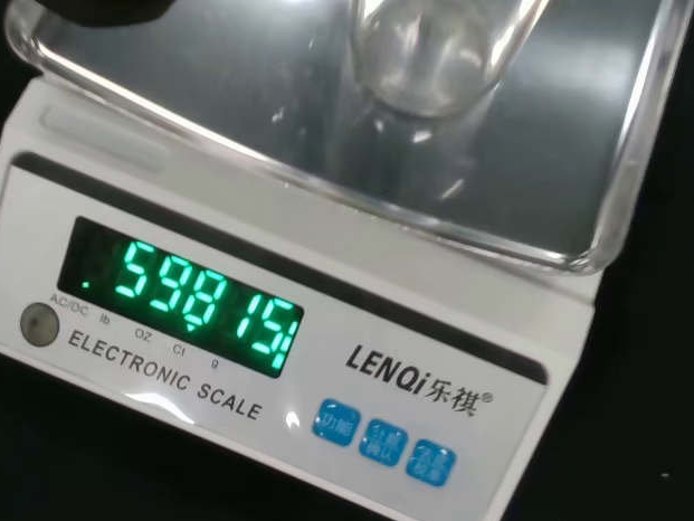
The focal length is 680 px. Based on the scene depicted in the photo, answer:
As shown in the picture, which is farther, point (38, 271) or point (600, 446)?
point (600, 446)

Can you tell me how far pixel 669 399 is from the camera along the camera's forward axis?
259mm

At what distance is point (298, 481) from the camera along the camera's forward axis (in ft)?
0.786

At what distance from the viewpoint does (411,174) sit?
0.678ft

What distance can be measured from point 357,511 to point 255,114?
0.457 feet

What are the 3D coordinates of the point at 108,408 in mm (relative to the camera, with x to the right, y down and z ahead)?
(-83, 52, 240)

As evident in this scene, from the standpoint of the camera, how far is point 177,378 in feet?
0.731

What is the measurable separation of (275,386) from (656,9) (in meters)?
0.166

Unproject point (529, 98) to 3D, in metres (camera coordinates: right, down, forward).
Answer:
(0.055, -0.049, 0.209)

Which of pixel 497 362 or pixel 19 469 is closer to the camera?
pixel 497 362

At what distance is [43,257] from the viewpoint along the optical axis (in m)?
0.219

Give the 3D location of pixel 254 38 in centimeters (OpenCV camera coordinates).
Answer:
(-2.8, -6.7, 20.8)

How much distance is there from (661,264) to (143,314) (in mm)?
196

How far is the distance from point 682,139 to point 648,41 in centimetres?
8.9

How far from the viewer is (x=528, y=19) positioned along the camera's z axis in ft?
0.693

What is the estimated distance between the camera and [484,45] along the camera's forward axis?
0.211m

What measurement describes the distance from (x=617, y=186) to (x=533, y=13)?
59mm

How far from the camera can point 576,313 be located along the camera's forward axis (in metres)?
0.210

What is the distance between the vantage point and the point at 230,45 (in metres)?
0.207

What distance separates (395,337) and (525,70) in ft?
0.299

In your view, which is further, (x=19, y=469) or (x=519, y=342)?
(x=19, y=469)
